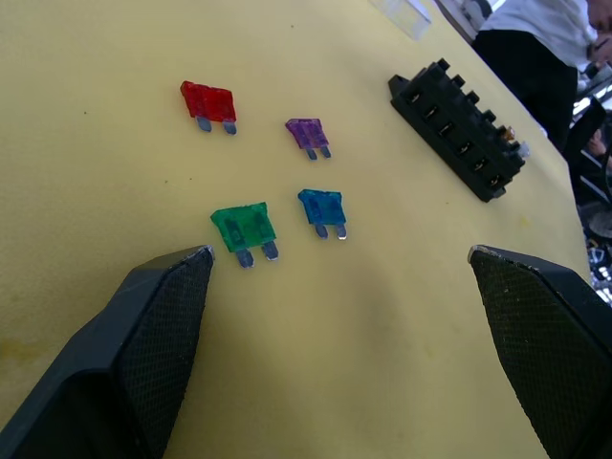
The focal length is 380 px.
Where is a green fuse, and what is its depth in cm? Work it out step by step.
Location: (245, 227)
Opposite edges: (237, 207), (254, 263)
Size in the image = √((254 − 237)² + (263 − 207)²) = 59 px
True size ≈ 1.8 cm
Distance = focal length × true size / size in the image = 380 × 1.8 / 59 = 11.6 cm
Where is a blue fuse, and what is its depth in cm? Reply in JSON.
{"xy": [321, 205], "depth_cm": 14.2}
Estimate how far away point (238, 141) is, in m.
0.138
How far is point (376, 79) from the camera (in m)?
0.261
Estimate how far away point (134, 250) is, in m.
0.093
